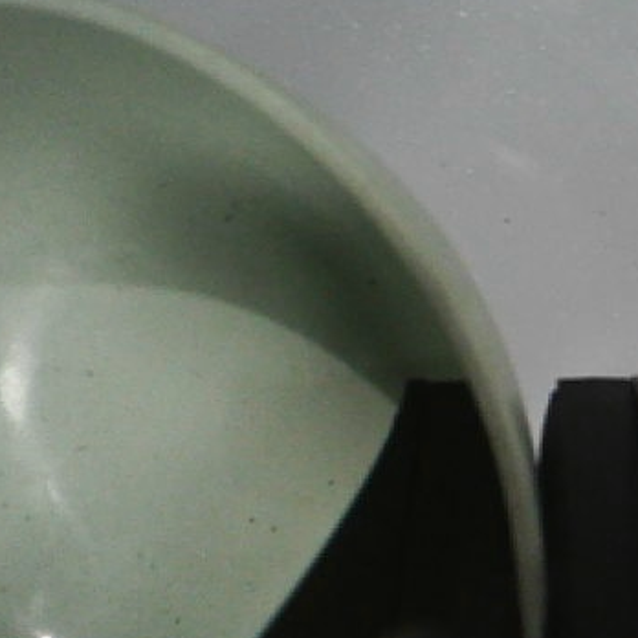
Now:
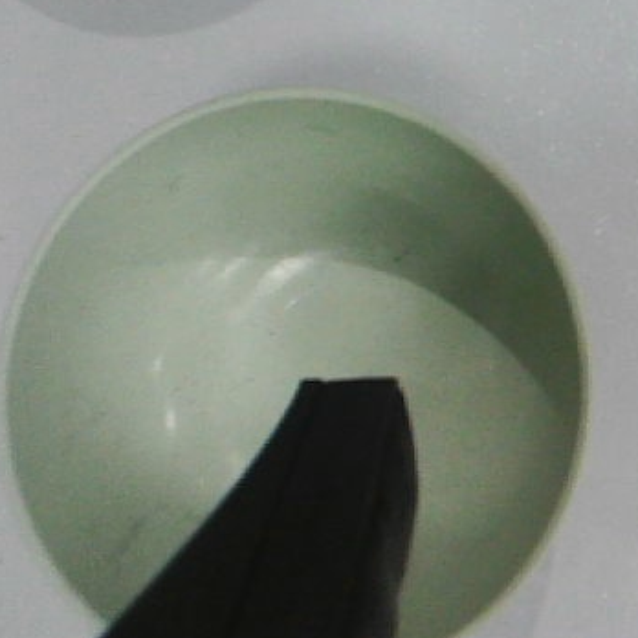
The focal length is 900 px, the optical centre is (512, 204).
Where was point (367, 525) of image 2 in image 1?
on the gripper
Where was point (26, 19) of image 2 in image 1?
out of view
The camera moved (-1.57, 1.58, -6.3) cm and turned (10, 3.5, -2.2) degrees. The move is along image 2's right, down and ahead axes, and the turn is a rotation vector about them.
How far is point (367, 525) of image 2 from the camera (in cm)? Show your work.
Same point in image 1: it moves with the camera, so can't triangulate
Estimated depth: about 8.4 cm
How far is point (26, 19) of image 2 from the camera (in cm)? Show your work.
Same point in image 1: out of view, so can't triangulate
Estimated depth: about 28.2 cm
